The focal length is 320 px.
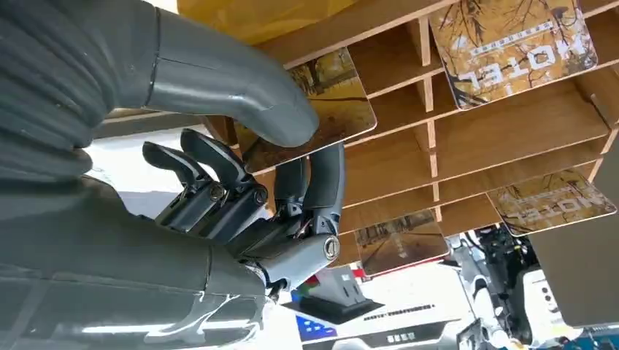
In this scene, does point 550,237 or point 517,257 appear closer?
point 550,237

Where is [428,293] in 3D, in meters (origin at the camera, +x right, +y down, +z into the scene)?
(2.495, 2.447, 6.623)

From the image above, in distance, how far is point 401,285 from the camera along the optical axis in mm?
6804

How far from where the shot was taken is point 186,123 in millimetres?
246

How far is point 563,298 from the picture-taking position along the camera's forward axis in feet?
0.884

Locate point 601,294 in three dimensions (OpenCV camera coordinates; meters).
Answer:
(0.241, 0.097, 0.259)

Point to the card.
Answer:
(339, 111)

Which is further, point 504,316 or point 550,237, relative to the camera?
point 504,316

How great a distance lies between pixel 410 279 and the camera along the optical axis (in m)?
6.791

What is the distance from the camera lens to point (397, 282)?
6850 mm

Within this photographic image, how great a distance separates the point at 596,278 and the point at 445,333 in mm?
7243

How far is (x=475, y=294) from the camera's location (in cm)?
182.4

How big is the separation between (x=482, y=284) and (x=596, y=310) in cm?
180.5

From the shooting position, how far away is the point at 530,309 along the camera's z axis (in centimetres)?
170.0

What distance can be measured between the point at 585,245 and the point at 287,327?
12.706ft

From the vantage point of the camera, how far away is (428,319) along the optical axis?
255.14 inches

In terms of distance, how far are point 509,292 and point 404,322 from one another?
5.397 m
